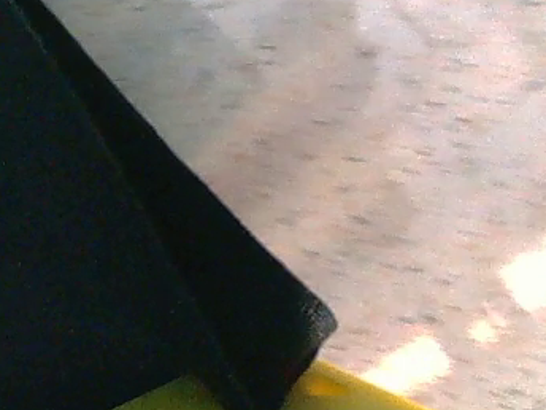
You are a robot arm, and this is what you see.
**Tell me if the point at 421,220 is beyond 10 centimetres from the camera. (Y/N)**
Y

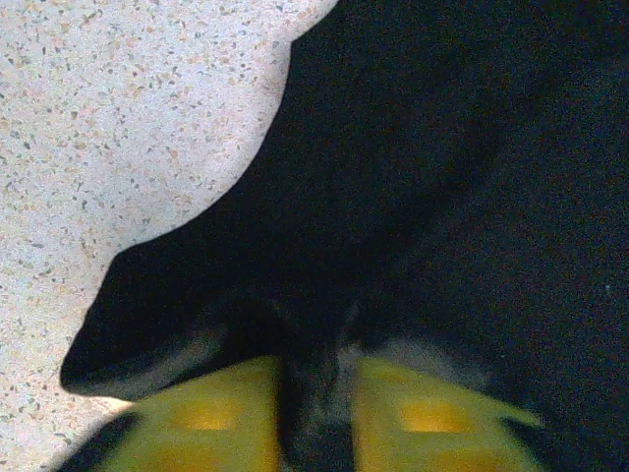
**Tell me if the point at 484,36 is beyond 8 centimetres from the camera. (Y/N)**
Y

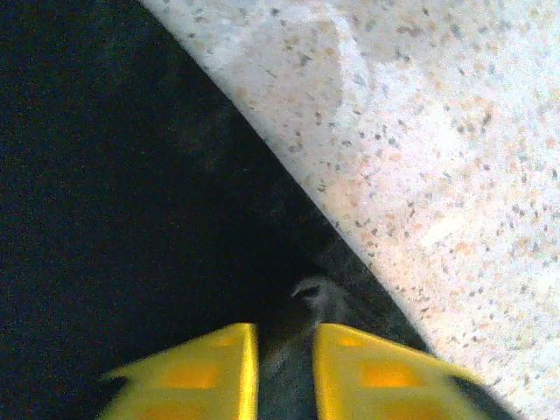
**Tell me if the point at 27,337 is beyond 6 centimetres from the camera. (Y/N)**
Y

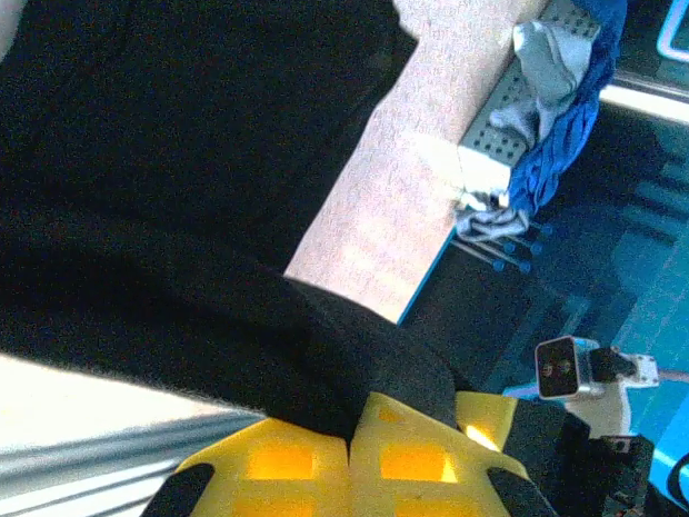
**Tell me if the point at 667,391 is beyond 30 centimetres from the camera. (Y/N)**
Y

